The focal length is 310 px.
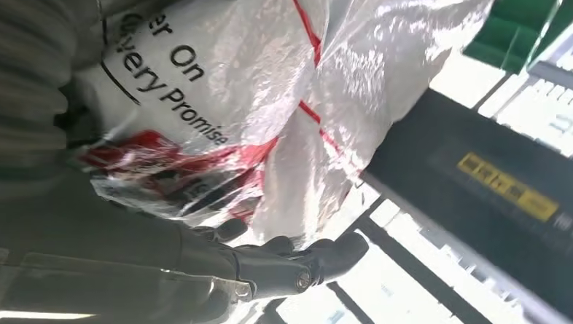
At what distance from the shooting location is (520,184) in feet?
0.978

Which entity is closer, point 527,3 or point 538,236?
point 538,236

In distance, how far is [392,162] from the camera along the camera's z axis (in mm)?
344

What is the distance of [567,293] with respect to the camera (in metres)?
0.250

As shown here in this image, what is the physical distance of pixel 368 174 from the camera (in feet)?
1.135

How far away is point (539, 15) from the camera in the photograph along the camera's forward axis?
1.260ft

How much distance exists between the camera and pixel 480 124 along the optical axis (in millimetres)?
338

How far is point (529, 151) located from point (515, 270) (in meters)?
0.121

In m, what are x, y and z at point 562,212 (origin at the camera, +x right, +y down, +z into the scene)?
(0.243, 0.044, 0.278)

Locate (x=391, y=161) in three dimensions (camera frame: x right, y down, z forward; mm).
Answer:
(115, -1, 345)

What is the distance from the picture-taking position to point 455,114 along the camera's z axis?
35.1cm

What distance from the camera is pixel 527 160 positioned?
12.10 inches

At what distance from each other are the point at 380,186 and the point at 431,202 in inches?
2.09

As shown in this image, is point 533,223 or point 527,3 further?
point 527,3

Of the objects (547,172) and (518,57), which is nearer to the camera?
(547,172)

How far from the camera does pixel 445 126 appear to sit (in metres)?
0.347

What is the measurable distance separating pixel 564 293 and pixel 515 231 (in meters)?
0.055

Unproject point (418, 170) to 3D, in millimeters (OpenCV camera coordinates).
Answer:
(139, 9, 333)

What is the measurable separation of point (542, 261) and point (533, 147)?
0.370 feet

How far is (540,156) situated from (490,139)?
4.5 centimetres

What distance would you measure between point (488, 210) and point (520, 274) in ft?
0.195
